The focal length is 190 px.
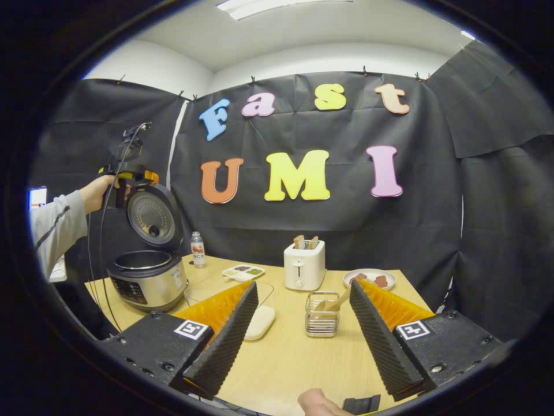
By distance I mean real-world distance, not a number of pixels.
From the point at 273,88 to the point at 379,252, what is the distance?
4.554ft

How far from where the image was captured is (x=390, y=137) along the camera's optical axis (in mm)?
808

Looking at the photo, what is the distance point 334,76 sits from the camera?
96.7 centimetres

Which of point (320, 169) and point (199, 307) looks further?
point (320, 169)

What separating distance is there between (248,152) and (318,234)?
0.693m

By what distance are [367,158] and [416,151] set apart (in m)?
0.298

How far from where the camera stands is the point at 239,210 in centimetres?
107.2

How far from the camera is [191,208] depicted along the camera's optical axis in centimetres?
118.1

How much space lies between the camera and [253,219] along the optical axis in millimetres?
1041

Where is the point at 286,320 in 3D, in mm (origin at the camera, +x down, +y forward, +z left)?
(340, 408, -14)

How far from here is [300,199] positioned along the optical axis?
0.969m

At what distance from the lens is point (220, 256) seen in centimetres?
109.6

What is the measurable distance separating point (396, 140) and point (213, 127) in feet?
3.980

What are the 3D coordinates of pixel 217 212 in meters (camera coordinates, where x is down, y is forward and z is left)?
(0.033, 1.117, 0.376)

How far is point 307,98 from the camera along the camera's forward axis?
3.324ft

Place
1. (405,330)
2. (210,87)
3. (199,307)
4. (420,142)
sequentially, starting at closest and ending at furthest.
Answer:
(405,330) < (199,307) < (420,142) < (210,87)

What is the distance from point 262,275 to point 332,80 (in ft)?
4.749

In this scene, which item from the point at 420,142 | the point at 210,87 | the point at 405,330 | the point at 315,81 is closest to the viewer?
the point at 405,330

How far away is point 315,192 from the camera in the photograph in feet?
3.102

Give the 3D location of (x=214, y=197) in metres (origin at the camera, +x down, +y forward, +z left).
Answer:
(-0.077, 1.129, 0.400)

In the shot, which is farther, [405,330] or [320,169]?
[320,169]

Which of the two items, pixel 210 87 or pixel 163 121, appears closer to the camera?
pixel 163 121

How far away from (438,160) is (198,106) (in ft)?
5.847
